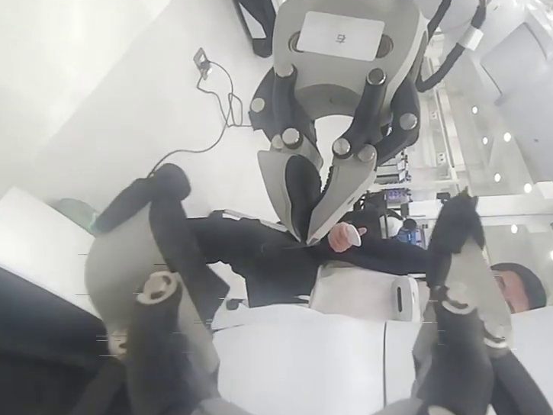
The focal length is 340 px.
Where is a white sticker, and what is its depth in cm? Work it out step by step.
Location: (338, 36)
Edge pixels: (300, 30), (379, 41)
Size in the image = sqrt((379 - 300)^2 + (41 - 30)^2) = 80 px
True size: about 3.9 cm
Depth = focal length * true size / size in the image = 340 * 3.9 / 80 = 16.6 cm
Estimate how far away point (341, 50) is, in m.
0.159
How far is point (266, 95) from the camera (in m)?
0.172
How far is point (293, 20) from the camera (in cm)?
16.8
